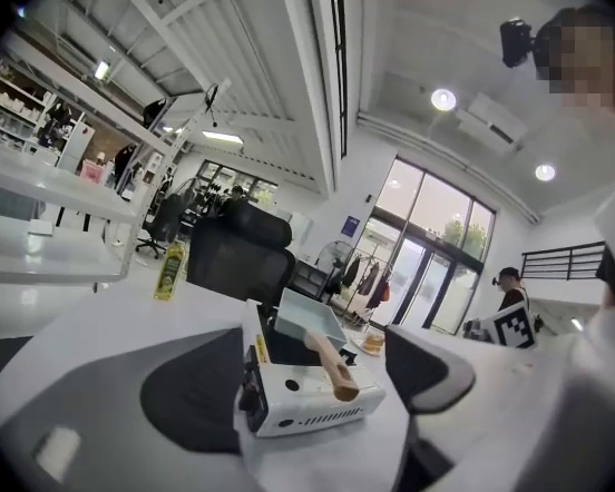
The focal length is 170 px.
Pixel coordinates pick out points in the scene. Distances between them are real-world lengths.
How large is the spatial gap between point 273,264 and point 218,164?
17.442 ft

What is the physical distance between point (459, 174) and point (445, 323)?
12.823ft

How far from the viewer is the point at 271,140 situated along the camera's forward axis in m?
3.02

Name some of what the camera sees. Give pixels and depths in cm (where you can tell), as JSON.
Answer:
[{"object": "handle", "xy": [334, 367]}, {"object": "stove", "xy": [313, 401], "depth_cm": 18.8}]

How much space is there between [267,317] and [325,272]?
127.84 inches

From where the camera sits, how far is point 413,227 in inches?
144.36

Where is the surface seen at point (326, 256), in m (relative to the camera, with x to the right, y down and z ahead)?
(0.418, 0.227, 3.563)

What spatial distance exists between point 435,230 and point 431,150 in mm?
2052

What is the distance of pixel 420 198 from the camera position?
3752 mm

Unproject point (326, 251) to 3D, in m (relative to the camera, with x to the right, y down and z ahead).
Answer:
(0.420, 0.108, 3.579)

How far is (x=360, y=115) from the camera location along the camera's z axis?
11.728ft

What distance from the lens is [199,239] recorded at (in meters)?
0.62

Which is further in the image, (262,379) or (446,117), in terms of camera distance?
(446,117)

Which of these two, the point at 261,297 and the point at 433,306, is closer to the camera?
the point at 261,297

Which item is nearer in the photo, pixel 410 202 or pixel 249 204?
pixel 249 204

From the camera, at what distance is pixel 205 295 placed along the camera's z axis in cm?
47.6

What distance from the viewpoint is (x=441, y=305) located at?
3.30 meters

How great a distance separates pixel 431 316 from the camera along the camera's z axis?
10.847ft
